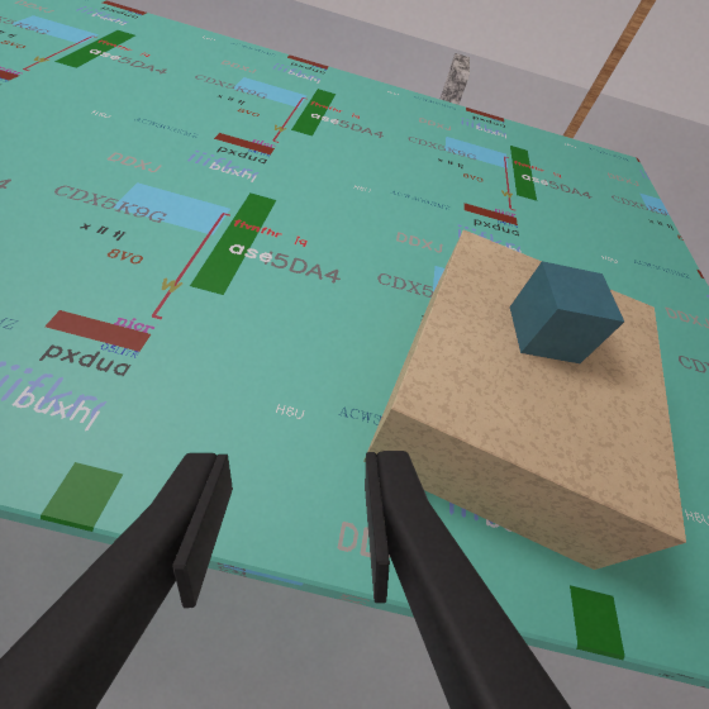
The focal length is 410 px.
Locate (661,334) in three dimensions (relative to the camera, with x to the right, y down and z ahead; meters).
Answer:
(0.319, -0.020, 0.429)

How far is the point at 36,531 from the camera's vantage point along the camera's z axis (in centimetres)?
93.4

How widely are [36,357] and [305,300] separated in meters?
0.197

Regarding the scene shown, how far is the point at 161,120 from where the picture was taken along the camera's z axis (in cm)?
49.0

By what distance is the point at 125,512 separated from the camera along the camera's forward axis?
234mm

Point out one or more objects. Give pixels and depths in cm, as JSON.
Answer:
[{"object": "box", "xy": [537, 419], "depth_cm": 23.7}, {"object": "cube", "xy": [564, 313], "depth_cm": 23.6}]

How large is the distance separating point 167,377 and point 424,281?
0.248 meters

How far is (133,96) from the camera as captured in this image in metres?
0.511

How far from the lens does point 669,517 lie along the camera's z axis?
21.5cm

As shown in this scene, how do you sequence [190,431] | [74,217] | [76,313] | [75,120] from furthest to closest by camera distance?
[75,120] → [74,217] → [76,313] → [190,431]

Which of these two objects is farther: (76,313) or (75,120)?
(75,120)

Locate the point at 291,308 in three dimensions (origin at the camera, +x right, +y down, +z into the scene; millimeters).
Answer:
(-53, -39, 351)

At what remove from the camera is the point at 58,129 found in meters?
0.440

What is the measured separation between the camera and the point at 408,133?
1.969ft

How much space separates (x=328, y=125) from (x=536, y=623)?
23.18 inches

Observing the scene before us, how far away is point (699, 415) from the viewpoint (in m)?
0.369

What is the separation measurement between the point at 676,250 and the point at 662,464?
44.7 centimetres

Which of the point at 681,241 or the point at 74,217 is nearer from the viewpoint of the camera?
the point at 74,217
